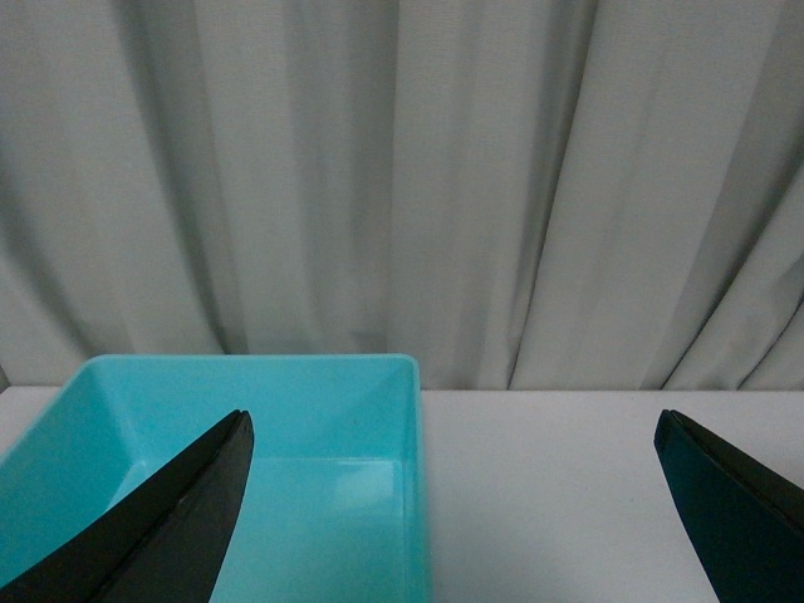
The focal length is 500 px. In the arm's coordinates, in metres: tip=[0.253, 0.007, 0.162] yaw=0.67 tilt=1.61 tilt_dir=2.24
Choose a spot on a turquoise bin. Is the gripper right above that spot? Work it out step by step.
Turquoise bin: at (331, 528)
Spot straight below the gripper: below the picture
Error right in the picture ≈ -0.054 m
Error up in the picture ≈ 0.172 m
Picture right, in the arm's axes = (cos(yaw), sin(yaw)) = (cos(0.67), sin(0.67)) = (0.784, 0.621)
Picture up, in the arm's axes = (-sin(yaw), cos(yaw)) = (-0.621, 0.784)
Move = error right × picture right + error up × picture up = -0.054 × (0.784, 0.621) + 0.172 × (-0.621, 0.784) = (-0.149, 0.101) m
New position = tip + move = (0.253, 0.007) + (-0.149, 0.101) = (0.104, 0.108) m
Length of the move = √((-0.149)² + 0.101²) = 0.180 m
Lined up (within 0.02 m)? 0.180 ≥ 0.02, so no
